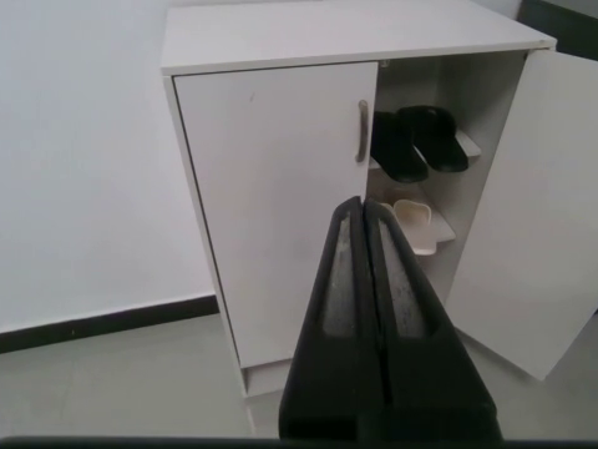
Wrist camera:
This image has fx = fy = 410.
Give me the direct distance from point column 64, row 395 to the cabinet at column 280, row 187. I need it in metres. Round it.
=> About 0.83 m
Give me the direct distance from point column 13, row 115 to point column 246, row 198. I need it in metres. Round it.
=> About 0.47 m
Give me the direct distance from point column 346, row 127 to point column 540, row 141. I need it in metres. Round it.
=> About 0.31 m
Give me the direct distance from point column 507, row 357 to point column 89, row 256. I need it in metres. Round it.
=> About 0.98 m
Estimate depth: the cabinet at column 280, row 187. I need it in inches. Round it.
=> About 24 in
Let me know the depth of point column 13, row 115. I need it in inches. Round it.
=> About 30 in
